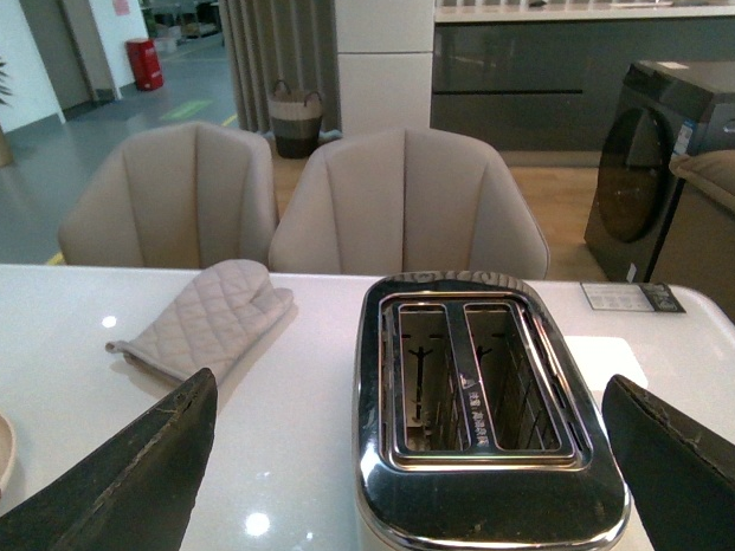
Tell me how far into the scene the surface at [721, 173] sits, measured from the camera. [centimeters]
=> Estimated at 132.2 cm.
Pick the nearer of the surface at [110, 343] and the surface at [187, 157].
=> The surface at [110, 343] is nearer the lens.
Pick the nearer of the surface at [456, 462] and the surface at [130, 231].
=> The surface at [456, 462] sits closer.
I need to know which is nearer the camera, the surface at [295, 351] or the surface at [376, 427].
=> Should be the surface at [376, 427].
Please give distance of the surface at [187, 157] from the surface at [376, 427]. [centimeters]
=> I'd say 87.9 cm.
